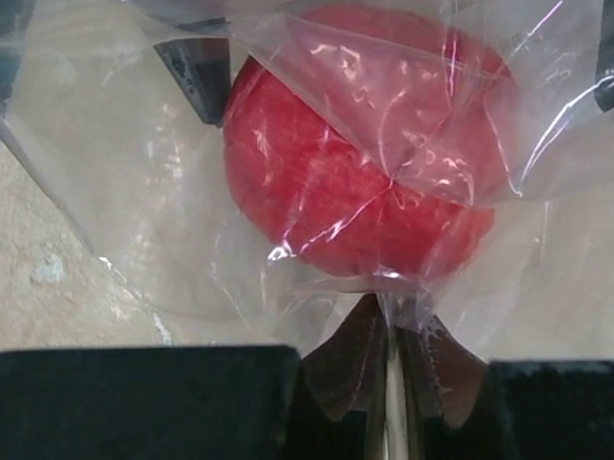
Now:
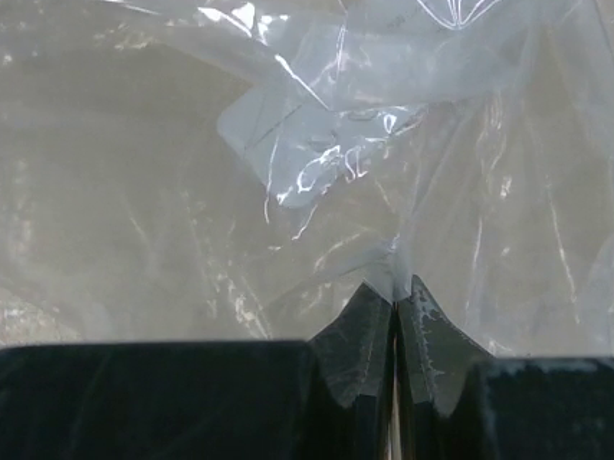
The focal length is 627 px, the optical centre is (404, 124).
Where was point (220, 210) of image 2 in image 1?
[483, 270]
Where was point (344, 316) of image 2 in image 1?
on the gripper
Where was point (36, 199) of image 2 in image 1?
hidden
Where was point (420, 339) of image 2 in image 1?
on the gripper
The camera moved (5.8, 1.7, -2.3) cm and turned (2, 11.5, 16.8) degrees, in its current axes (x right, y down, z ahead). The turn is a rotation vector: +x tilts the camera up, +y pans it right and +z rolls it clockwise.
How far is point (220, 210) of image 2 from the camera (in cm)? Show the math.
In image 1: (483, 270)
Lens distortion: small
With the camera's turn undone = (483, 270) rotated by (-2, -11.5, -16.8) degrees = (400, 280)
Disparity in x = 400 - 220 = 180 px
Pixels from centre = 400 - 404 = -4 px
Depth = (focal length * move right - pixels from centre * move ahead) / disparity = (627 * 5.8 - (-4) * (-2.3)) / 180 = (3636.6 - 9.2) / 180 = 3627.4 / 180 = 20.2 cm
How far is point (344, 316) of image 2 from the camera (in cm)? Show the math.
In image 1: it moves with the camera, so can't triangulate
Depth by eye ~ 10.5 cm
